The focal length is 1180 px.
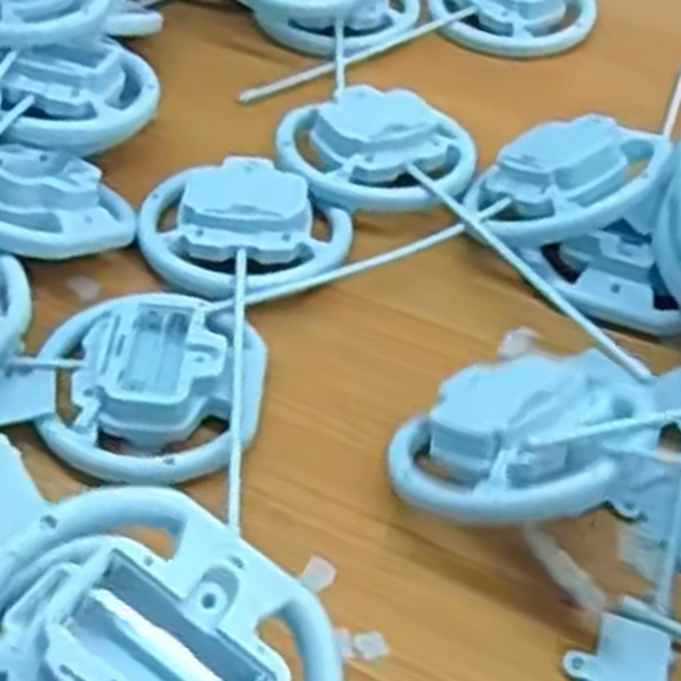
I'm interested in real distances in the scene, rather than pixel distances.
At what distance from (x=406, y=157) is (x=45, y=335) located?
0.211 m

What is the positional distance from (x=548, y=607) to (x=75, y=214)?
0.275 metres

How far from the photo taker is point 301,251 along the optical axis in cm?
57.6

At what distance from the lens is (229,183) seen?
1.940 feet

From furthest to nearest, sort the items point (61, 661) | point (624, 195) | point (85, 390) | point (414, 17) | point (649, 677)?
point (414, 17) → point (624, 195) → point (85, 390) → point (649, 677) → point (61, 661)

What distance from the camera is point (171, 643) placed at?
11.77 inches

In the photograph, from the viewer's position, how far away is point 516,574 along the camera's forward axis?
475 mm

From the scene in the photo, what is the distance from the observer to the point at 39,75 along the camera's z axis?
59.7 centimetres

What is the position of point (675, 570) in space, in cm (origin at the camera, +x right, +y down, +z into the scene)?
(13.0, 8.9, 47.1)

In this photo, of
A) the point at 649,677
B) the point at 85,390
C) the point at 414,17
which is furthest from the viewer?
the point at 414,17

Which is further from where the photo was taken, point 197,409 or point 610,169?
point 610,169

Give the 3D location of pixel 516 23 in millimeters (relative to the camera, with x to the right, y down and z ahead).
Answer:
(113, -204, 764)

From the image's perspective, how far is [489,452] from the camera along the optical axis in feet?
1.484

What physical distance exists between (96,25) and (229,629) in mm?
414

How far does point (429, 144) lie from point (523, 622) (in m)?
0.270

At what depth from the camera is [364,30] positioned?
75.1 cm

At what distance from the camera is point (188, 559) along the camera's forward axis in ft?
1.012

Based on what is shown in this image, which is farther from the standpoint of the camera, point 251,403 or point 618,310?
point 618,310

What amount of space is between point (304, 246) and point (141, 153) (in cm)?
18.2

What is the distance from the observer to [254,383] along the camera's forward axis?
1.685 feet

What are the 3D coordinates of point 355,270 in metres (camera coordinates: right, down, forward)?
(0.007, -0.035, 0.578)

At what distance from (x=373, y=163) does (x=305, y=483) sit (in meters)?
0.197

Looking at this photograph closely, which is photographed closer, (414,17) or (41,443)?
(41,443)
